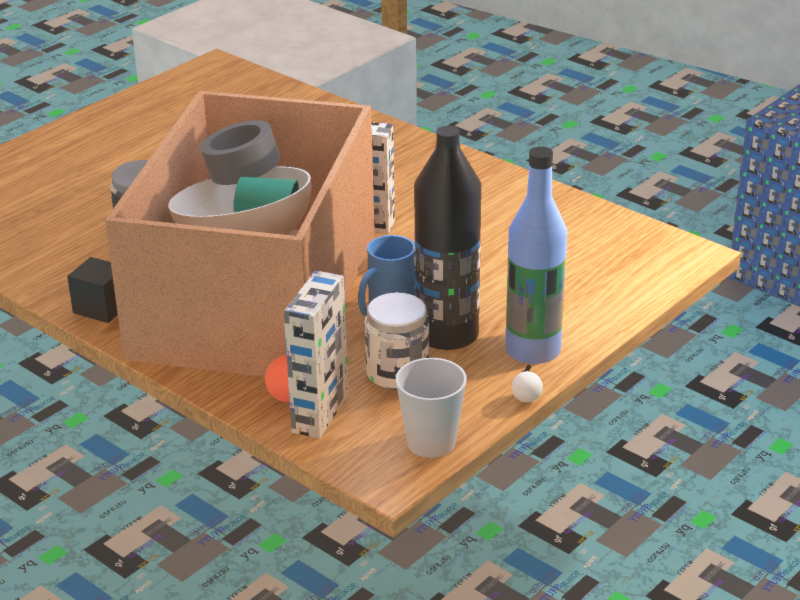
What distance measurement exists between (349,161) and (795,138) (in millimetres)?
1630

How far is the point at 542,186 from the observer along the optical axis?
6.543 ft

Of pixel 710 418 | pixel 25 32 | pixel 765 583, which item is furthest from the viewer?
pixel 25 32

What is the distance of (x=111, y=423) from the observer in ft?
11.03

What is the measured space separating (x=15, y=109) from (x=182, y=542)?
1.99 metres

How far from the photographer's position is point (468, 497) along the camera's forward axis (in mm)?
3147

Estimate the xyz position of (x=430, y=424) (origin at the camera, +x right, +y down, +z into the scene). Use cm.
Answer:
(3.7, 15.1, 191.9)

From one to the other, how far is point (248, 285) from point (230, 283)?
2.4cm

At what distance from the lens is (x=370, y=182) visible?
2330mm

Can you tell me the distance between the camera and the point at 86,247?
2383mm

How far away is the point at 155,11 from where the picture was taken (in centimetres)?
519.0

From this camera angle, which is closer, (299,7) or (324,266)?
(324,266)

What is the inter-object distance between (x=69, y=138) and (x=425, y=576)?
1.04 meters

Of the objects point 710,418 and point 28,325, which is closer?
point 710,418

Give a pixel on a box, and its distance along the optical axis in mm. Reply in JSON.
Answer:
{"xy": [316, 353], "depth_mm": 1921}

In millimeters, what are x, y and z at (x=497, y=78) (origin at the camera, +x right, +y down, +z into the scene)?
(292, -664, 4736)

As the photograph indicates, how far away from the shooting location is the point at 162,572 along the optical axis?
2.98 m

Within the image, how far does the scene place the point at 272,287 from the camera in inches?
79.48
